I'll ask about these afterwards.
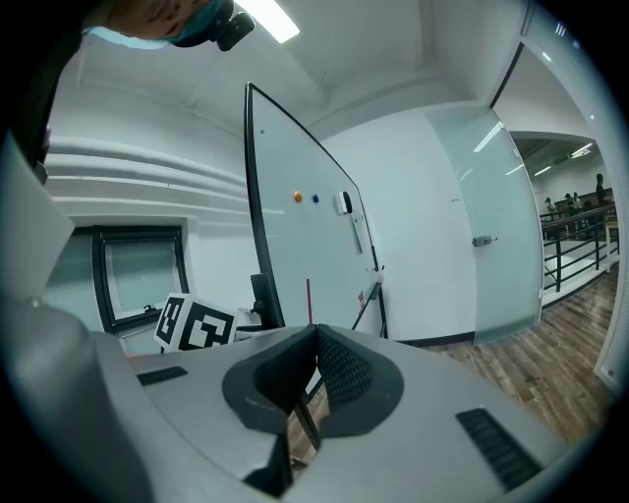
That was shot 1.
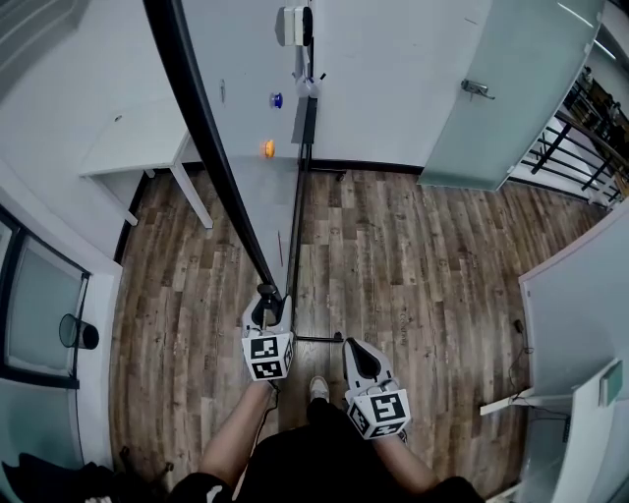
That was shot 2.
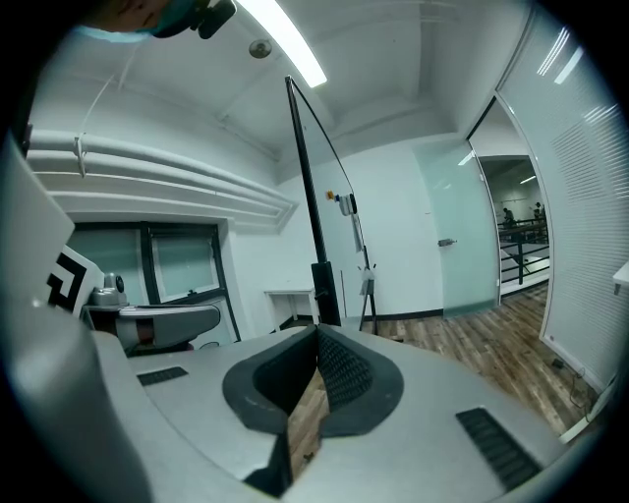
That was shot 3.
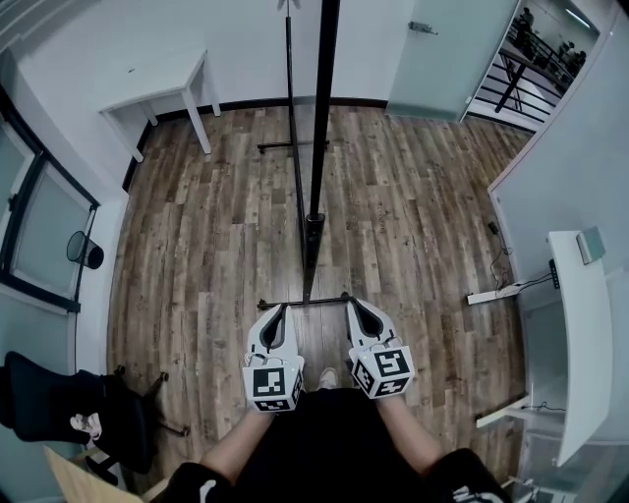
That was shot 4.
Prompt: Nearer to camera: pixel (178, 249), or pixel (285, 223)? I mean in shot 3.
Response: Comparing pixel (178, 249) with pixel (285, 223), the nearer to the camera is pixel (178, 249).

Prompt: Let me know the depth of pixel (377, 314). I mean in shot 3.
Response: Seen from the camera, pixel (377, 314) lies at a depth of 201 centimeters.

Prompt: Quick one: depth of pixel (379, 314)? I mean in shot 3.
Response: Pixel (379, 314) sits 200 centimeters from the camera.

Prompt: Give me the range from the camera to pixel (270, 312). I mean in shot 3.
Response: Pixel (270, 312) lies at roughly 214 centimeters from the camera.

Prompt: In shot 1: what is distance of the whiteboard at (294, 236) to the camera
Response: The camera's distance to the whiteboard at (294, 236) comes out to 36 centimeters.

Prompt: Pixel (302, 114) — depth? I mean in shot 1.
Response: Measured from the camera, pixel (302, 114) is 177 centimeters away.

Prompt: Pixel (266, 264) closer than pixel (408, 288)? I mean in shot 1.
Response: Yes.

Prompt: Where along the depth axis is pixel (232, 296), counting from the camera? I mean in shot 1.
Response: The camera sees pixel (232, 296) at a depth of 156 centimeters.

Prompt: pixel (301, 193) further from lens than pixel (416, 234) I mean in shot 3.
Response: Yes.

